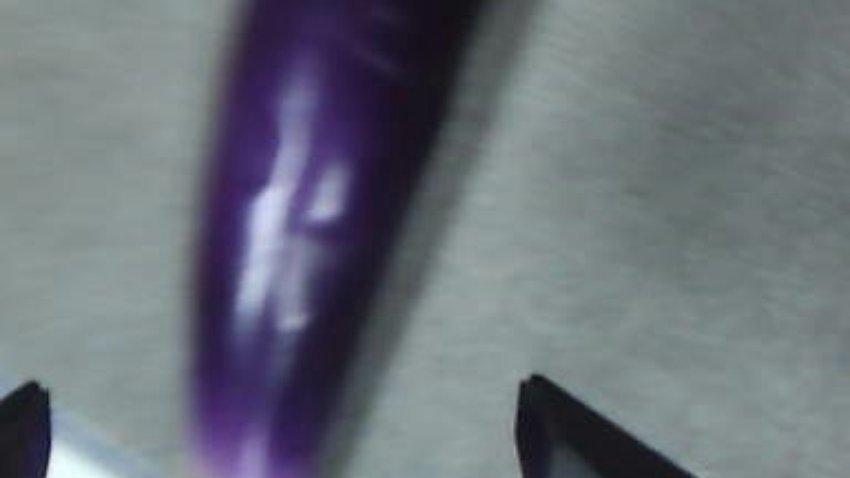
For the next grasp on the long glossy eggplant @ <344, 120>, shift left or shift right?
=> Right.
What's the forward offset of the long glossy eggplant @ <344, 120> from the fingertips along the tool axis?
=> 0.085 meters from the fingertips.
